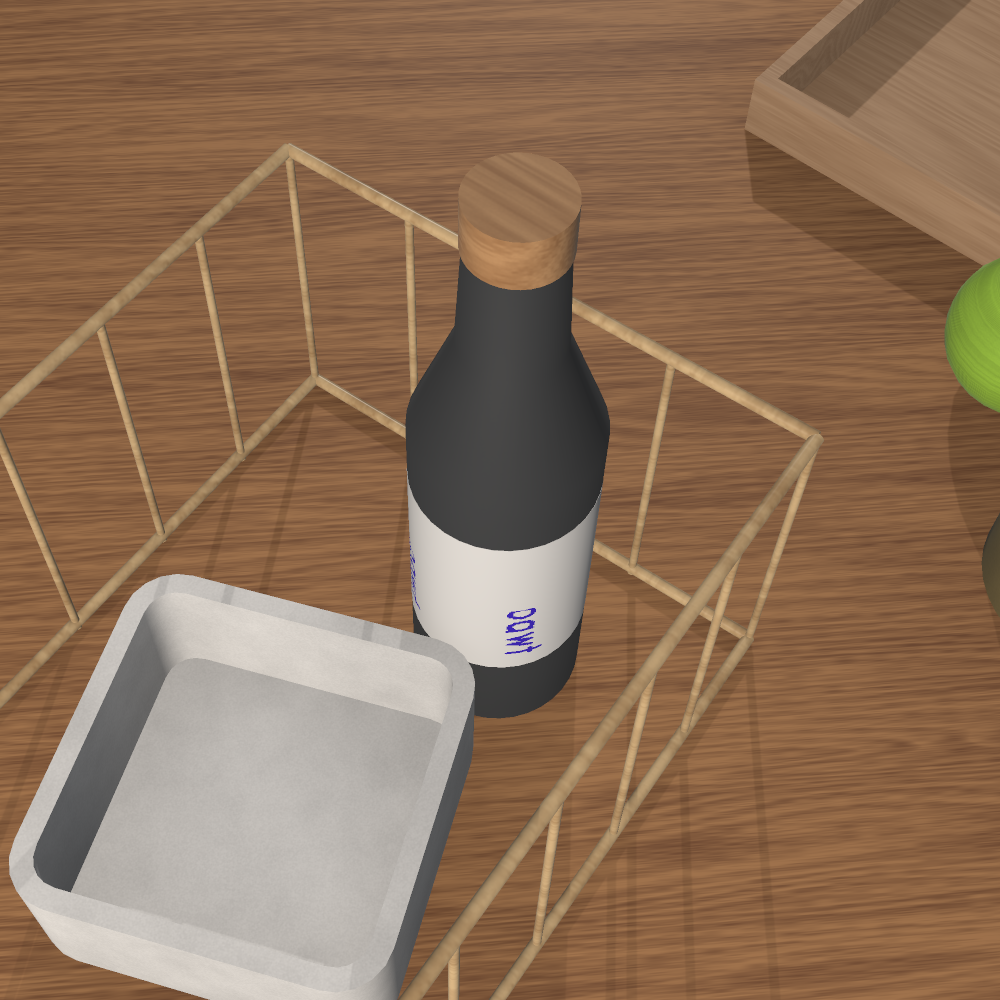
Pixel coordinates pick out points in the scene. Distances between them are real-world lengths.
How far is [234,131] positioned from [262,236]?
67 mm

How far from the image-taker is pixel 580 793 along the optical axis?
53.7 centimetres

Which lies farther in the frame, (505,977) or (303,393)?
(303,393)

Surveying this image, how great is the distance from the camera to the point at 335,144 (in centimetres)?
70.6

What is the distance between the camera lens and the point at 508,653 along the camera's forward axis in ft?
1.673

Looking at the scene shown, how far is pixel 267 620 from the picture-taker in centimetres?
51.8

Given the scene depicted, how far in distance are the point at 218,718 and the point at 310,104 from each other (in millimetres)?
314

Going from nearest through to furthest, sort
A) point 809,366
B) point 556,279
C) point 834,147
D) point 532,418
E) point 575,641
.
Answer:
point 556,279 → point 532,418 → point 575,641 → point 809,366 → point 834,147

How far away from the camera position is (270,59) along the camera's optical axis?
73.6cm

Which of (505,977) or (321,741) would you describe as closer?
(505,977)

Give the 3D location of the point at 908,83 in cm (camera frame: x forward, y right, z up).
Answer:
(73.4, 19.4, 19.8)

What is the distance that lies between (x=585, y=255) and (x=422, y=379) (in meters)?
0.246

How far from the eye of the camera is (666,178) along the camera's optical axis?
2.297ft

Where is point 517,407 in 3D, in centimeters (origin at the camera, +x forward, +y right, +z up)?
(41.5, 0.5, 2.5)

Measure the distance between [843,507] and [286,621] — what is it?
0.747ft

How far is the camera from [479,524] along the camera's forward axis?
44.5cm

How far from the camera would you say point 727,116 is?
0.723m
